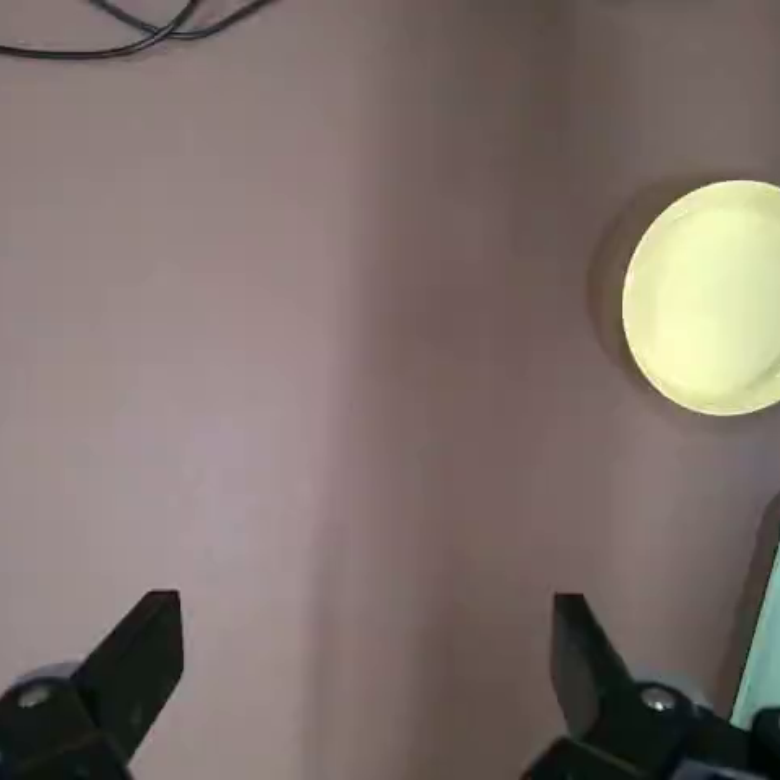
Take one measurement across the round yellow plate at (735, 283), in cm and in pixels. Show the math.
True size ≈ 18.5 cm
Edges: (733, 181), (733, 413)
Apparent size = 413 − 181 = 232 px
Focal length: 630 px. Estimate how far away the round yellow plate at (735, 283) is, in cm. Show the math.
Depth = focal length × true size ÷ apparent size = 630 × 18.5 ÷ 232 = 50.2 cm
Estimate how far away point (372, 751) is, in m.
0.551
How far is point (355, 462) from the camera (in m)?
0.515
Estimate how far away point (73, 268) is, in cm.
47.9
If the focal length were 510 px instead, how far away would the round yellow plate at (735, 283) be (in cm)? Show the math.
Depth = focal length × true size ÷ apparent size = 510 × 18.5 ÷ 232 = 40.7 cm
